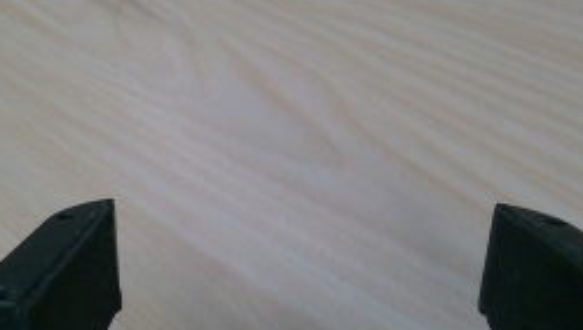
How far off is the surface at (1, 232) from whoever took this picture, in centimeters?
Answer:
15.4 centimeters
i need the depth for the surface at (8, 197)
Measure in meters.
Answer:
0.161 meters
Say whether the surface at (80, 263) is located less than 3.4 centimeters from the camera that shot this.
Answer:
nope
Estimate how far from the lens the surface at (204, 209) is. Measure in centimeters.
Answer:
15.9 centimeters
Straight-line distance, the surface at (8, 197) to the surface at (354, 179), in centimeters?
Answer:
11.4 centimeters
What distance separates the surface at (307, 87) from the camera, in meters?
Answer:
0.187 meters
